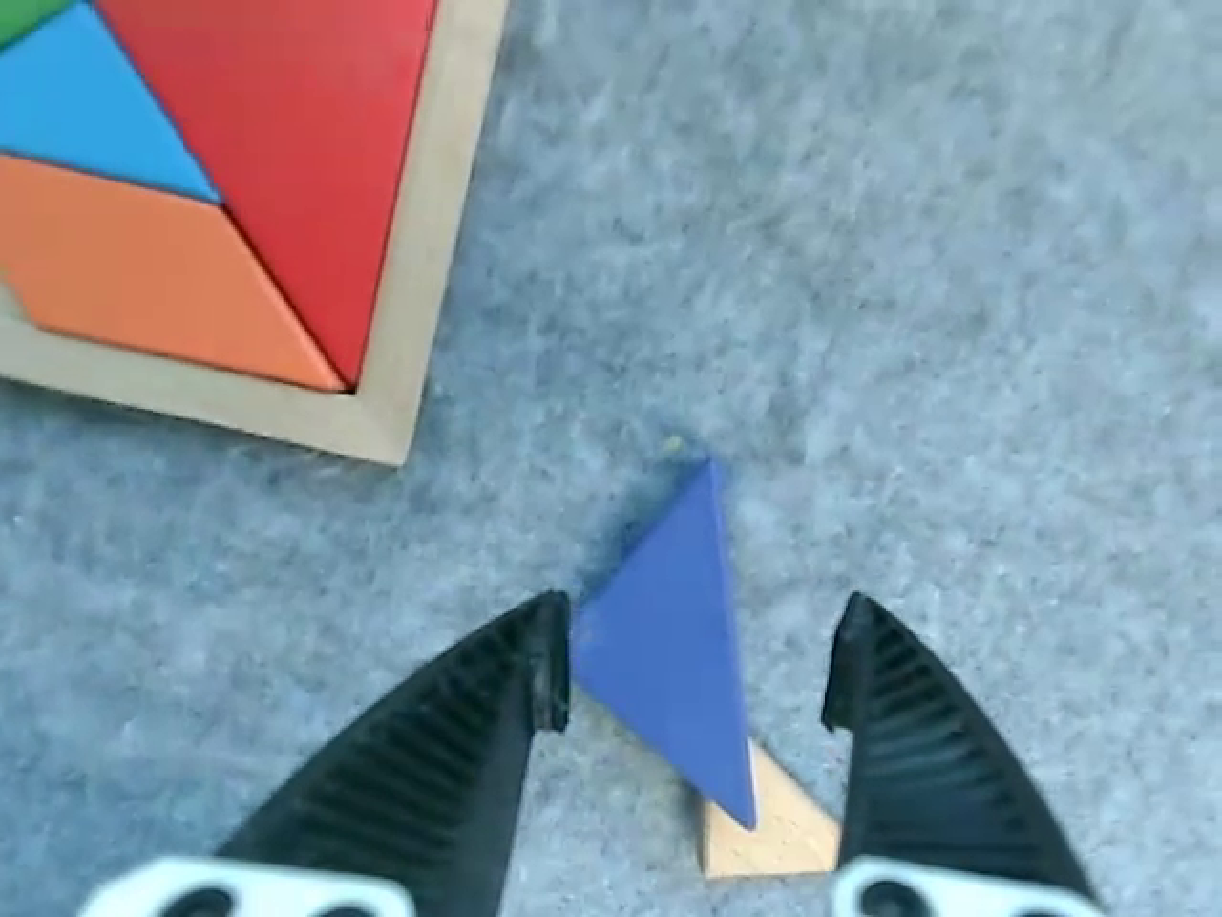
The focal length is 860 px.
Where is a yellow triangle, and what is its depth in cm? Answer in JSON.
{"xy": [795, 839], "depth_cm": 16.5}
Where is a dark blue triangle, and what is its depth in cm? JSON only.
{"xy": [655, 639], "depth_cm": 15.3}
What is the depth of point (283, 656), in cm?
15.5
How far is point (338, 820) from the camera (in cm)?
8.2
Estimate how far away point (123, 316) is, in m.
0.136
